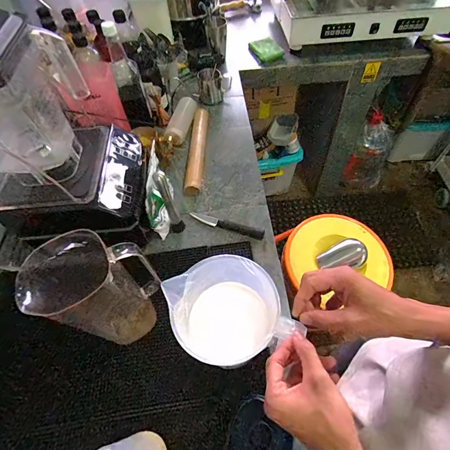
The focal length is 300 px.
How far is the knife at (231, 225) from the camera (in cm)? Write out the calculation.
Opposite edges: (189, 215), (264, 235)
Actual size across the line of sight ≈ 18.9 cm
Size in pixels = √((264 - 189)² + (235 - 215)²) = 78 px
Depth = focal length · actual size / size in pixels = 300 · 18.9 / 78 = 72.7 cm
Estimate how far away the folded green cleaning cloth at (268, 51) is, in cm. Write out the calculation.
Opposite edges: (252, 56), (280, 46)
Actual size across the line of sight ≈ 11.7 cm
Size in pixels = √((280 - 252)² + (56 - 46)²) = 30 px
Depth = focal length · actual size / size in pixels = 300 · 11.7 / 30 = 117.0 cm
